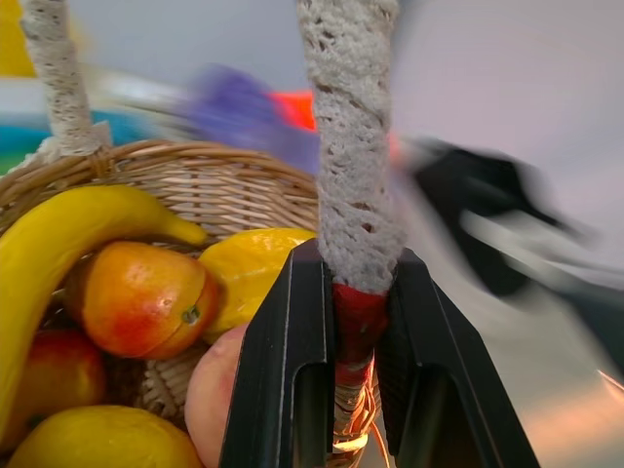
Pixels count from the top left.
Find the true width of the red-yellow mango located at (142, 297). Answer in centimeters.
6.4cm

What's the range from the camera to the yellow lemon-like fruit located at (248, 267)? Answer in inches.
8.4in

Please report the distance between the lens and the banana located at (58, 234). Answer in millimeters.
170mm

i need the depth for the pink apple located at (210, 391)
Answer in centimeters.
15.0cm

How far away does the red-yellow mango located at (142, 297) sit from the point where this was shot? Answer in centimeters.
18.0cm

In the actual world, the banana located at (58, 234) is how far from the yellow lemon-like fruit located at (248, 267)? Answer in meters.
0.091m

